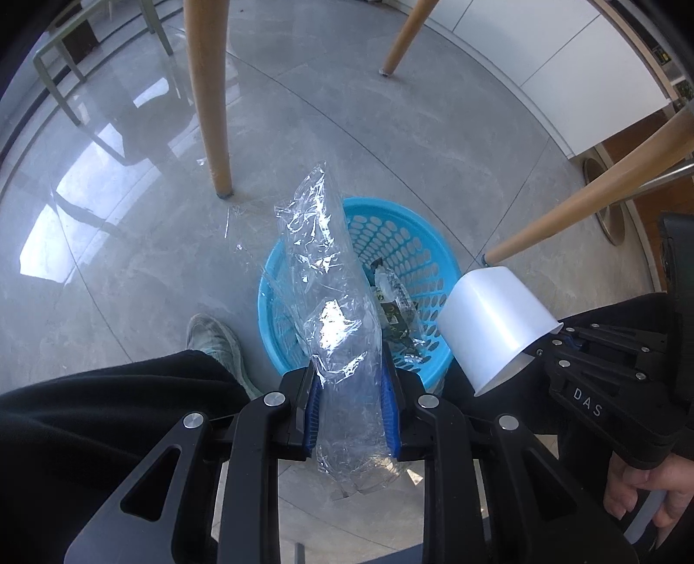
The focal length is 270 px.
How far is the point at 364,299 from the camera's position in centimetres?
12.6

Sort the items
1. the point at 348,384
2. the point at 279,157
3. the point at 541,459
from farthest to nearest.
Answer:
the point at 279,157, the point at 348,384, the point at 541,459

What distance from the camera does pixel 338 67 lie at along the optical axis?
612mm

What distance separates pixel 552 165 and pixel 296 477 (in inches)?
51.63

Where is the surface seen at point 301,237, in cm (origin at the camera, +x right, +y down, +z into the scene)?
(-2.5, -2.5, 13.6)

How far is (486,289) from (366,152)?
0.548m

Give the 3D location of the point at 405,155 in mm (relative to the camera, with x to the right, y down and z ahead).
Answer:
(141, -333, 609)

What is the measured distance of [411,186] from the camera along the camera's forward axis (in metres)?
0.601

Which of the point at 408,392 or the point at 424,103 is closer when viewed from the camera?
the point at 408,392

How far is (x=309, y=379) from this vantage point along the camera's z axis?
0.301ft

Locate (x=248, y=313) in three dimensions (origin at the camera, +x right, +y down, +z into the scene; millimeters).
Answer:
(-204, 54, 508)

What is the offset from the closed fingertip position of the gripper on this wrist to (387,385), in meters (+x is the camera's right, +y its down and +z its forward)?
(0.014, 0.002, -0.038)

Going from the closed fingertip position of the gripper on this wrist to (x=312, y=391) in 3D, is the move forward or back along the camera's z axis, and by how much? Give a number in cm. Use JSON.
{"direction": "back", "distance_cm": 4.2}

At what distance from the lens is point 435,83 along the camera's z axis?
0.669 metres

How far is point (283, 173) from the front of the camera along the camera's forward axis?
549 mm

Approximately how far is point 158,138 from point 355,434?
0.807m

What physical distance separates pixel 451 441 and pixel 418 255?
349 mm

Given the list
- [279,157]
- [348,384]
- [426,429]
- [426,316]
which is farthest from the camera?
[279,157]

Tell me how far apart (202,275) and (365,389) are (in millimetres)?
503

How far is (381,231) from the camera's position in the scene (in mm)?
378

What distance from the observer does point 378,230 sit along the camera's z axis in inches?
14.83

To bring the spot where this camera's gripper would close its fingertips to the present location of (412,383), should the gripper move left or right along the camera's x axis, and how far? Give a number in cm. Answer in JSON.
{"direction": "right", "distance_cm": 2.3}

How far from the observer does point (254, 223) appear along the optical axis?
0.528 meters

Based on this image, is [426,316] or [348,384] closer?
[348,384]

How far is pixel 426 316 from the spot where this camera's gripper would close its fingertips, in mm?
298

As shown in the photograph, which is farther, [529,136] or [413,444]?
[529,136]

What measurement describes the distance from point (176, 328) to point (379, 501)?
2.082 feet
